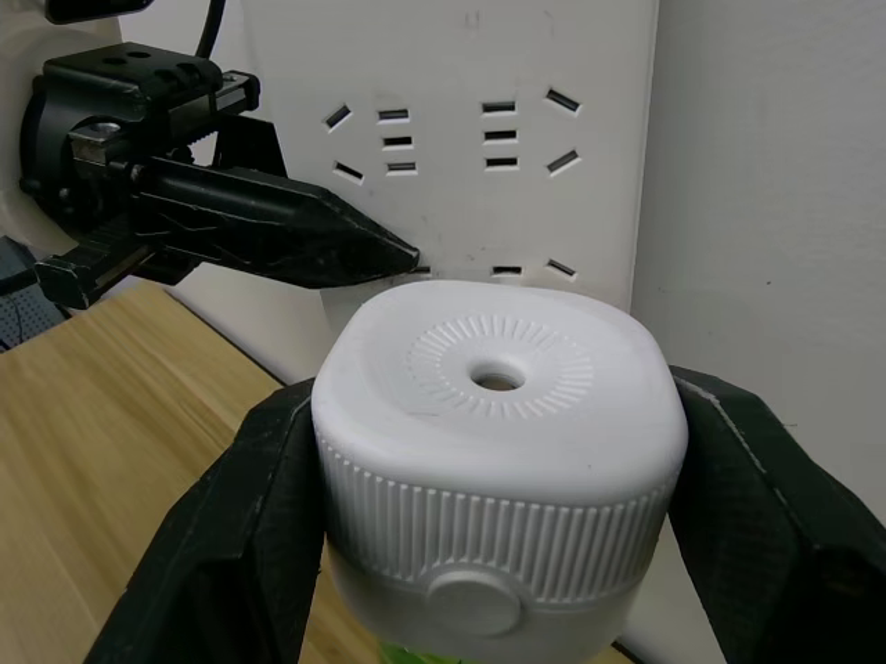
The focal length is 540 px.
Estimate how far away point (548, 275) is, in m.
0.138
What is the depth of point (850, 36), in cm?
11.3
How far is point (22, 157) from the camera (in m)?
0.129
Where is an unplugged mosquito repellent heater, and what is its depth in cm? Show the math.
Pixel: (500, 425)
Edges: (321, 454), (671, 494)
Size in the image = sqrt((671 - 321)**2 + (494 - 454)**2) = 352 px
Actual size ~ 4.8 cm
Distance = focal length * actual size / size in the image = 540 * 4.8 / 352 = 7.4 cm
